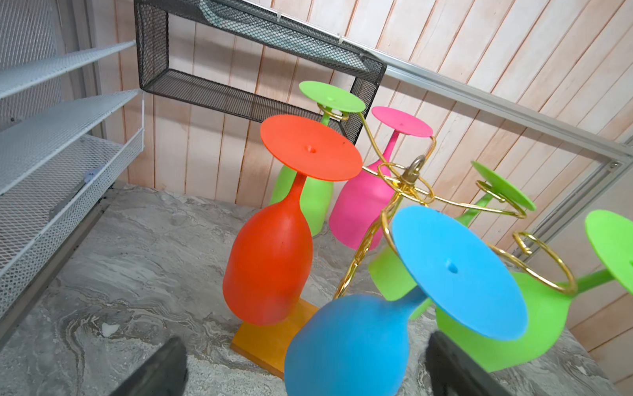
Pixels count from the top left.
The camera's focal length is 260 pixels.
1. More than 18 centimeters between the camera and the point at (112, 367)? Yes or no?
Yes.
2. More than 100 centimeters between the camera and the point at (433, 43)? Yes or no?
No.
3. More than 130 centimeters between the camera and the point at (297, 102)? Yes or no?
No.
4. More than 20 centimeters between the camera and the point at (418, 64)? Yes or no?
Yes.
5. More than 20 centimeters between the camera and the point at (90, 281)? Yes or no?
Yes.
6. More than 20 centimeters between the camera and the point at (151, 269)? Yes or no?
Yes.
